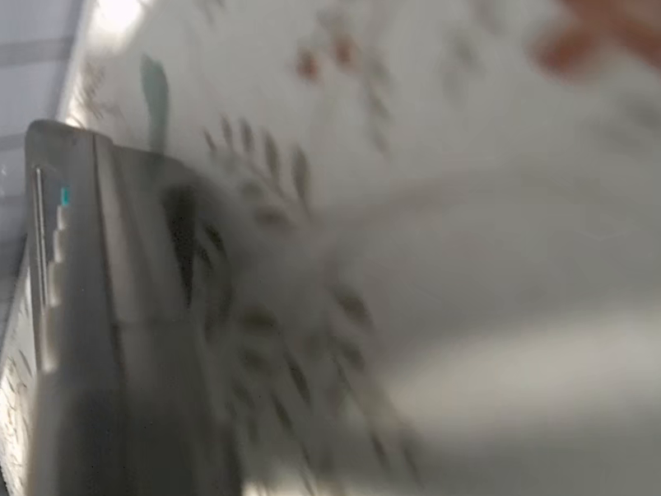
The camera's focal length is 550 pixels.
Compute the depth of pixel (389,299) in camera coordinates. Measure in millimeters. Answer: Roughly 86 mm from the viewpoint.
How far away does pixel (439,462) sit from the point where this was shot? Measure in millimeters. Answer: Pixel (439,462) sits about 86 mm away.
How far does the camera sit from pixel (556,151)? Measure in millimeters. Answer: Depth: 68 mm.
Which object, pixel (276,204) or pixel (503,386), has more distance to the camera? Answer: That would be pixel (276,204).
